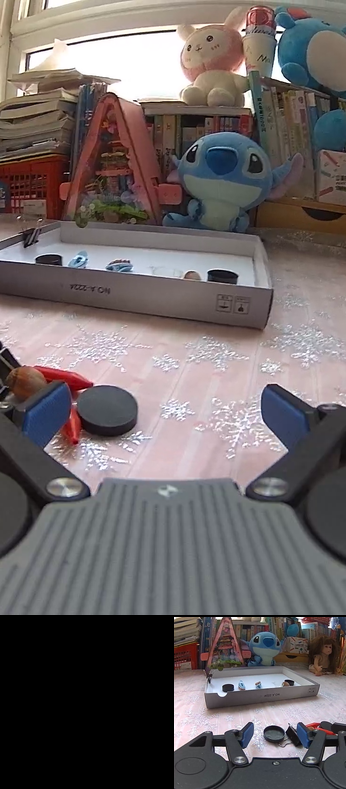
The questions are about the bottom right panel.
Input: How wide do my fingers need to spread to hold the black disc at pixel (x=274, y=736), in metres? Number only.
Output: 0.034
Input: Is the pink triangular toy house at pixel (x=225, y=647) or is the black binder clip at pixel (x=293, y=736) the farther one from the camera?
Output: pink triangular toy house
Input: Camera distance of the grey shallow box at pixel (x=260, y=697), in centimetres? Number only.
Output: 26.8
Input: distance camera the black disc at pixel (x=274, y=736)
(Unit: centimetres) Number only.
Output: 17.9
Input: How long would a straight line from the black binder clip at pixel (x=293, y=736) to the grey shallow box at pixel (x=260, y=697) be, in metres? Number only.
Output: 0.126
